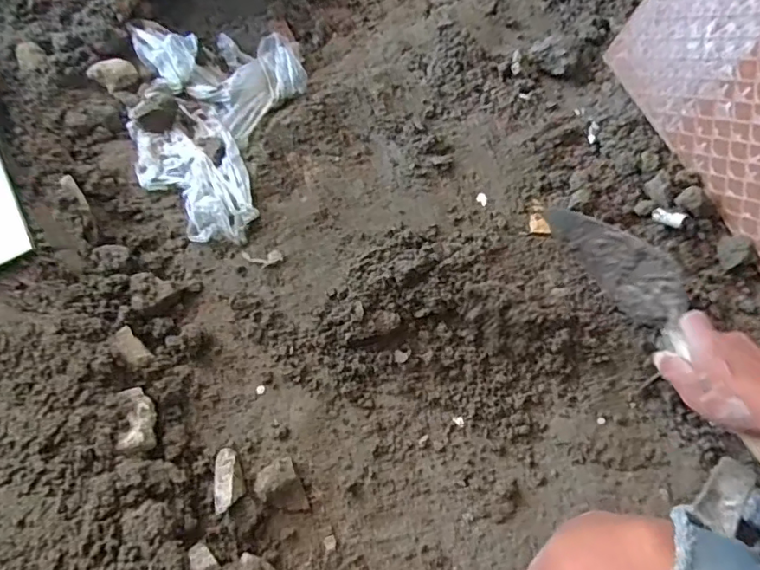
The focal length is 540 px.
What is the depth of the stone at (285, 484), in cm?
57.5
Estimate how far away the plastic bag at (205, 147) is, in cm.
74.4
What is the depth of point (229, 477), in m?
0.562
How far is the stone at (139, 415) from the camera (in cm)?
58.3
